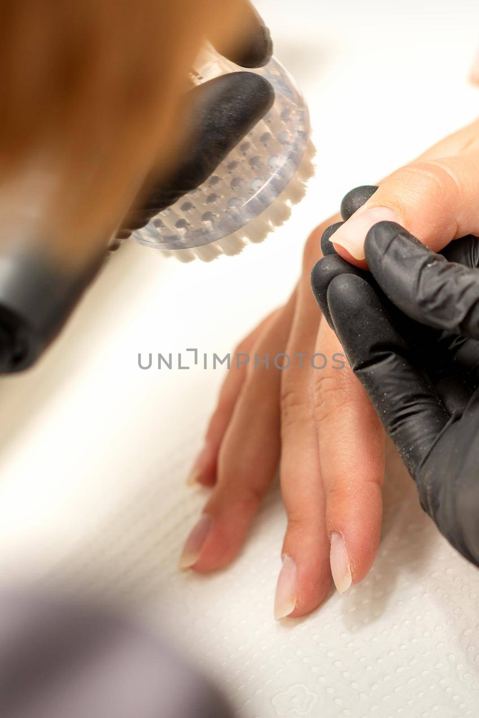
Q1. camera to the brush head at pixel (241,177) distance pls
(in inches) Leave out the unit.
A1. 10.7

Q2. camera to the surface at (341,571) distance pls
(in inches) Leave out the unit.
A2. 10.9

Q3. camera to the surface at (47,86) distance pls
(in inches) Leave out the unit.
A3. 9.2

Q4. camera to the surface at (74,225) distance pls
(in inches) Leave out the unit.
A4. 9.0

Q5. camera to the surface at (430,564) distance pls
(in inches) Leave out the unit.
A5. 11.3

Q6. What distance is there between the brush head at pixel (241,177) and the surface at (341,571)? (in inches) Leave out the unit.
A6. 4.5

